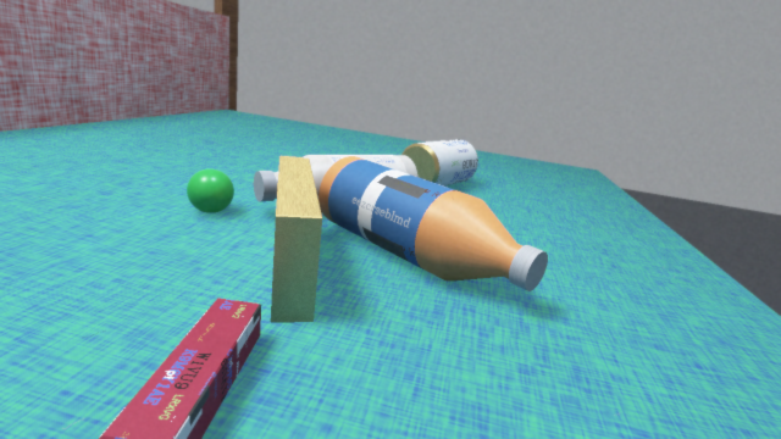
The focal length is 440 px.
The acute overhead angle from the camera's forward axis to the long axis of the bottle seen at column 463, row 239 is 47°.
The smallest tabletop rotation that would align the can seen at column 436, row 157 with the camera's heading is 35°.
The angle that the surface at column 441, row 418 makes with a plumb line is 90°.
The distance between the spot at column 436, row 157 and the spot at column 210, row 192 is 29.3 cm.
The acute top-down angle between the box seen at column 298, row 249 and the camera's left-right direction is 77°.
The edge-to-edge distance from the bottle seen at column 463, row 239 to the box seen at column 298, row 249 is 1.3 cm.
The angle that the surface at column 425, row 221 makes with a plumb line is 26°.
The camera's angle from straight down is 71°.
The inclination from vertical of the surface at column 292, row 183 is 90°.
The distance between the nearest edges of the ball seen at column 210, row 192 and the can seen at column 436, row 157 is 25.1 cm.
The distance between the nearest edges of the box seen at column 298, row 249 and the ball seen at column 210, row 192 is 5.3 cm.
